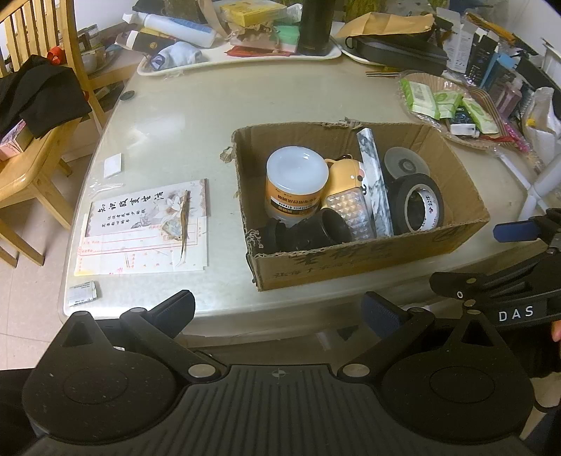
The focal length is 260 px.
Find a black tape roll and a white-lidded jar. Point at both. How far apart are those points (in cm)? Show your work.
Black tape roll: at (421, 216), depth: about 24.2 cm
White-lidded jar: at (297, 171), depth: about 21.3 cm
Offset across the image: about 13.7 cm
Depth offset = 24.2 - 21.3 = 2.9 cm
Straight-line distance = sqrt(offset across the image^2 + depth offset^2) = sqrt(13.7^2 + 2.9^2) = 14.0 cm
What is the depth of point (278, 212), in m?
0.231
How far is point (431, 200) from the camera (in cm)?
22.9
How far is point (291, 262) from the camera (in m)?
0.178
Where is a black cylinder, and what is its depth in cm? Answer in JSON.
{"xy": [316, 21], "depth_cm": 37.7}
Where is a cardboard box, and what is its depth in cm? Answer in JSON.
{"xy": [466, 214], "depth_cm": 21.6}
